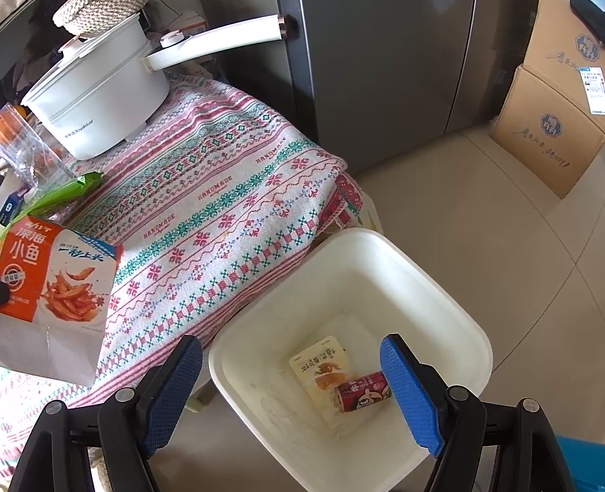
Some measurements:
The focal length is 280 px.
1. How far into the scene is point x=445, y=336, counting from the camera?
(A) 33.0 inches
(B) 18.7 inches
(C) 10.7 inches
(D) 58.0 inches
C
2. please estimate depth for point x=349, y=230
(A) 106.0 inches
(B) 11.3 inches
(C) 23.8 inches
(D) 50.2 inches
B
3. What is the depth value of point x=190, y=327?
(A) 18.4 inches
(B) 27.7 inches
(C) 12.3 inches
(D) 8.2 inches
D
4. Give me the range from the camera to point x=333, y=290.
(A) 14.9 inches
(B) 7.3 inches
A
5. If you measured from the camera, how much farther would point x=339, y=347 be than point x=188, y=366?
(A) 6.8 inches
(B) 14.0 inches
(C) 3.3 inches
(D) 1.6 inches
B
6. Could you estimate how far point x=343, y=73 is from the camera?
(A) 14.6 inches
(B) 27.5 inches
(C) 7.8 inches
A
